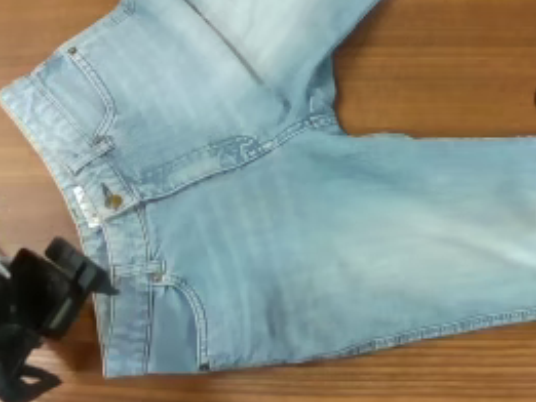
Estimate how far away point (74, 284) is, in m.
0.79
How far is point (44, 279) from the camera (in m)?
0.77
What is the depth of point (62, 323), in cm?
77.4
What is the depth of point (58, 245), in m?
0.81
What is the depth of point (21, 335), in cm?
75.1
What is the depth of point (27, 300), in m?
0.76
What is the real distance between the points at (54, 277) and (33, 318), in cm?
3.7
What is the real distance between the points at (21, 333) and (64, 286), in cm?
5.0
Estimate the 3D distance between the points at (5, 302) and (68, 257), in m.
0.08
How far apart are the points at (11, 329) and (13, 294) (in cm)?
2.7
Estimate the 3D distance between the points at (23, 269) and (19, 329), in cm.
6.1
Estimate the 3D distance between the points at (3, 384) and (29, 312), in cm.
6.5
